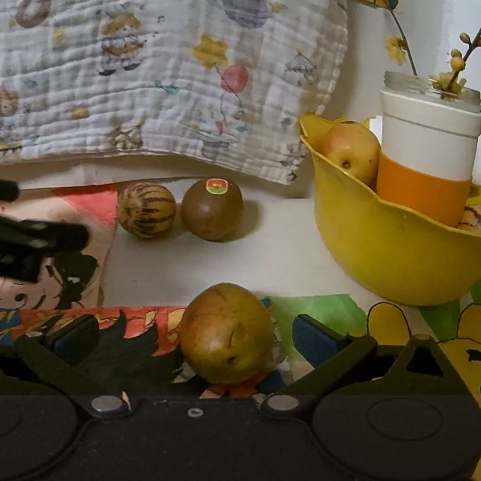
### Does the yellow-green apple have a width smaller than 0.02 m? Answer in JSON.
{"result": false}

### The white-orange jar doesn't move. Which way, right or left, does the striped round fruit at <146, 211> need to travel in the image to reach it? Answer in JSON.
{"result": "right"}

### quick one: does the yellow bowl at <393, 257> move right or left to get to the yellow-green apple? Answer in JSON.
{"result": "left"}

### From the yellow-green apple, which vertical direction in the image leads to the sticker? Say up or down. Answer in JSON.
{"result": "up"}

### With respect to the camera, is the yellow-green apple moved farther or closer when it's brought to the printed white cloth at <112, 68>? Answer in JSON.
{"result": "farther"}

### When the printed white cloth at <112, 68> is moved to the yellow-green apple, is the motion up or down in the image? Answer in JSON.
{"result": "down"}

